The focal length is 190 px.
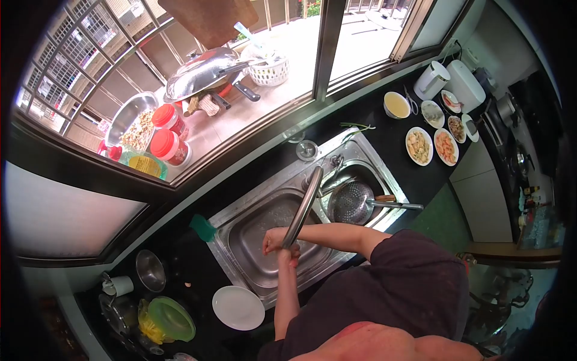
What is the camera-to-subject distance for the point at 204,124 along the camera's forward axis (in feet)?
1.960

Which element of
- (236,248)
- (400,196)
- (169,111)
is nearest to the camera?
(169,111)

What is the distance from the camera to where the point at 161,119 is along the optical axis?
1.557ft

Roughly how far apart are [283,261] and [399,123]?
0.804 m

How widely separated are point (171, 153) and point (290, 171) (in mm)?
449

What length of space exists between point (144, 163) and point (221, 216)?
0.383 m

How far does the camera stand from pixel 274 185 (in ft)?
2.396

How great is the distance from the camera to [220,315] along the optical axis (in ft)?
1.865

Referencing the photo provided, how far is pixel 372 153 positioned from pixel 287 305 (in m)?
0.675

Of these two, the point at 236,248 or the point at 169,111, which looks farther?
the point at 236,248

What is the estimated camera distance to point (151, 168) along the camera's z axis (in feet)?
1.563

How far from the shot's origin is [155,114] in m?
0.475

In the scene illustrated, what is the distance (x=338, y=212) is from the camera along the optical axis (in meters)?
0.814

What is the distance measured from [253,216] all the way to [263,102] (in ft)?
1.755

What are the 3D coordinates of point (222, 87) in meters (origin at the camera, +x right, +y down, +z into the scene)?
(-0.237, -0.324, 0.561)

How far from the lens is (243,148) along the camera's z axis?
2.027 ft

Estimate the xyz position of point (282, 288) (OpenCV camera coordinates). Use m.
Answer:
(-0.023, 0.329, 0.492)

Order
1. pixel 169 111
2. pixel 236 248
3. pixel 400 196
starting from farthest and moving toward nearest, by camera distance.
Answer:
pixel 236 248 > pixel 400 196 > pixel 169 111

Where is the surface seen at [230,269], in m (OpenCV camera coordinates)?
(-0.244, 0.369, 0.662)

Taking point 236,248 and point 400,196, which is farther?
point 236,248

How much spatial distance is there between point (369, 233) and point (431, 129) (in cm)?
77.3

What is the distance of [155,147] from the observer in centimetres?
44.6
